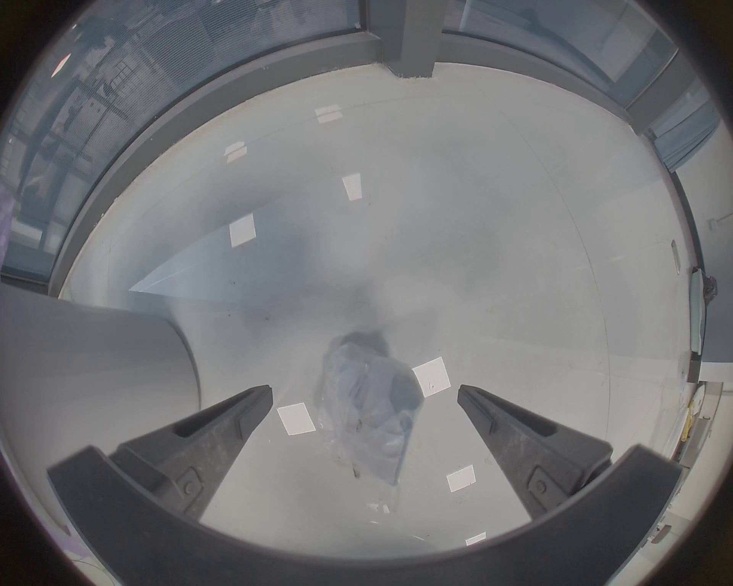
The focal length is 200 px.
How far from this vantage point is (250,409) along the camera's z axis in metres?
0.07

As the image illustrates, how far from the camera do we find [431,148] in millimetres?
193

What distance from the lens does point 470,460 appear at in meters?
0.15

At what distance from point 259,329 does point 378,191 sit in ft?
0.60

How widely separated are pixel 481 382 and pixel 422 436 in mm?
78

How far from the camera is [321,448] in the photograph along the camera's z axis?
0.16 meters

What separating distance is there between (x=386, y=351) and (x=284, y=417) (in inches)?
4.75

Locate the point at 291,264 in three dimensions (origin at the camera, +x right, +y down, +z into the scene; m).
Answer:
(-0.071, -0.029, 0.181)

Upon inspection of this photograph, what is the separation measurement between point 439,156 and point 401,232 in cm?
11.4

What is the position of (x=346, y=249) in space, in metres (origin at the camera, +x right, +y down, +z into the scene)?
(-0.019, -0.043, 0.184)

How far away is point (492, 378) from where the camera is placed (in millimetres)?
168

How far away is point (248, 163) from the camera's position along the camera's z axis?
0.19 metres

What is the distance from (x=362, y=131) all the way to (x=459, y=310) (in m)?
0.23

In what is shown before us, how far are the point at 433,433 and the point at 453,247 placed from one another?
18.5 centimetres

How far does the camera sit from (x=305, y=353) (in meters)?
0.17

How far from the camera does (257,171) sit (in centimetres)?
19.2

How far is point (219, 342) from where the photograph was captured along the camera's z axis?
0.17 m

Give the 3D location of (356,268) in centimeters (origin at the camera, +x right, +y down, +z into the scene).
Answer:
(-0.8, -2.5, 18.3)
